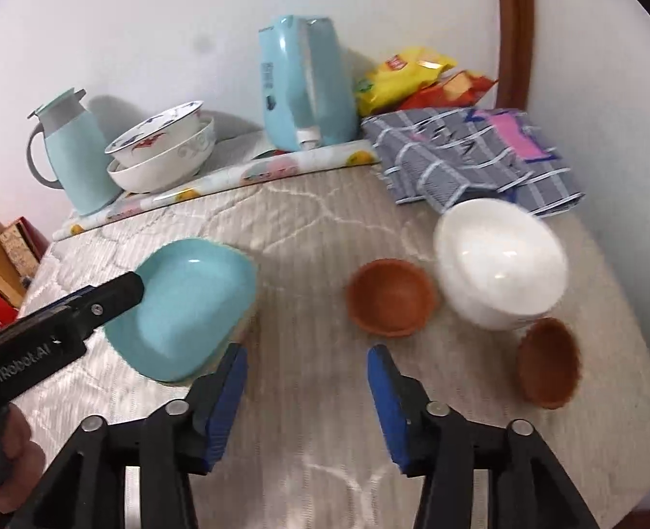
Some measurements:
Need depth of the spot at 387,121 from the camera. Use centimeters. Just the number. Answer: 34.2
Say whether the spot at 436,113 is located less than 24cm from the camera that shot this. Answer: no
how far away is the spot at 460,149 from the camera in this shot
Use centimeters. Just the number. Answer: 32.9
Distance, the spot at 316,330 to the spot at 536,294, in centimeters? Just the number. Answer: 19.5
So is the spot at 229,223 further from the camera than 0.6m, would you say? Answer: no
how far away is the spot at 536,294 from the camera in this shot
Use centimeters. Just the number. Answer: 20.5
